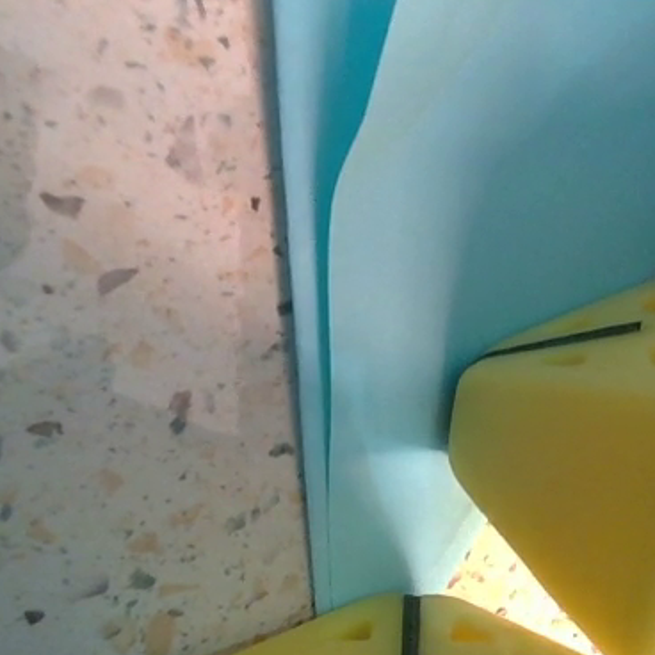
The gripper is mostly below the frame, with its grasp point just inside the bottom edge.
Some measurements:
remaining fingertip advance to the creased light blue paper sheet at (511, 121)? In metres, please. Leave out the unit.
0.021
What vertical correction in the tool frame aligns the tool tip with the creased light blue paper sheet? In metres, please.
0.062 up
The creased light blue paper sheet, left or right of the fingertips, and how much? In metres, please.
0.012 to the right
